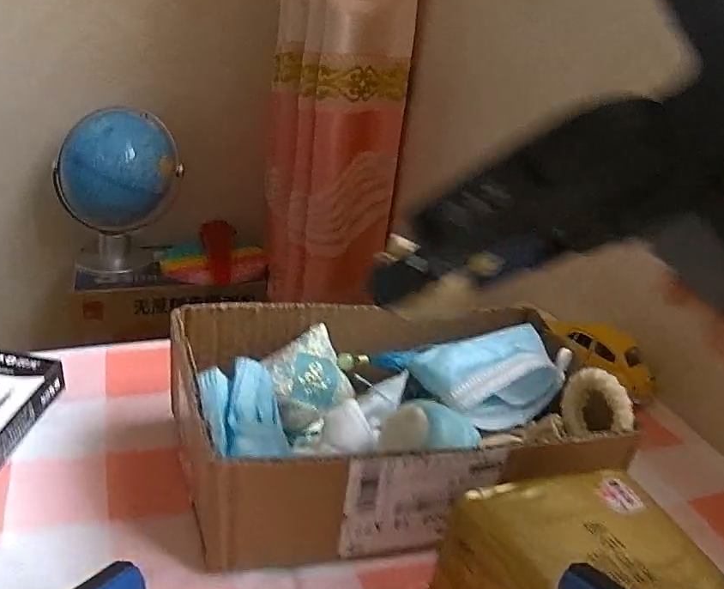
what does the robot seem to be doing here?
sorting items in a box
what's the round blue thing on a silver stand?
a globe
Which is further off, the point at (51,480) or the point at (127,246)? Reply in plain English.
When the point at (51,480) and the point at (127,246) are compared by camera distance, the farther is the point at (127,246).
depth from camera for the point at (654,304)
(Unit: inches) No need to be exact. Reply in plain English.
Relative to the camera, the point at (654,304) sits at a depth of 19 inches.
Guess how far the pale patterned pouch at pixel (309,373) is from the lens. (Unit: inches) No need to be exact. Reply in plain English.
The distance between the lens and the pale patterned pouch at pixel (309,373) is 14 inches.
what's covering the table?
a pink and white checkered tablecloth
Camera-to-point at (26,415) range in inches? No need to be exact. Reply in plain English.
The range from the camera to the point at (26,415) is 13 inches.
